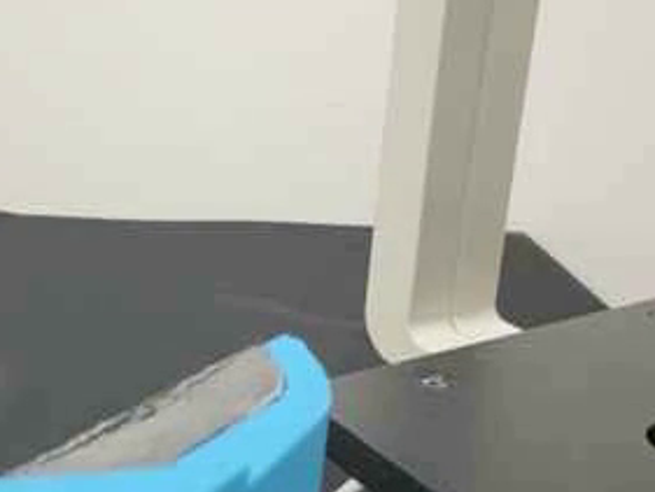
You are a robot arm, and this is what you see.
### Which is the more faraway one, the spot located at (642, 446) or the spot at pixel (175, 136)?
The spot at pixel (175, 136) lies farther out.

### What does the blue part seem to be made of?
It seems to be made of plastic.

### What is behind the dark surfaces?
A pale, plain wall.

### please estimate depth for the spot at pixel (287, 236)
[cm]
Its depth is about 107.5 cm.

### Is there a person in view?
No, there isn't.

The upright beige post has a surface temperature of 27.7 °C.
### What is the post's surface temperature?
The post's surface temperature is 27.7 °C.

